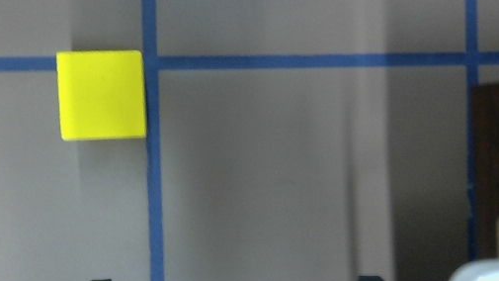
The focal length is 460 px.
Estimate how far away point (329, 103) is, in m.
0.335
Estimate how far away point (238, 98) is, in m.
0.329
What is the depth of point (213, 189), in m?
0.330
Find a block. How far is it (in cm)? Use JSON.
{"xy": [101, 82], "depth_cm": 27.1}
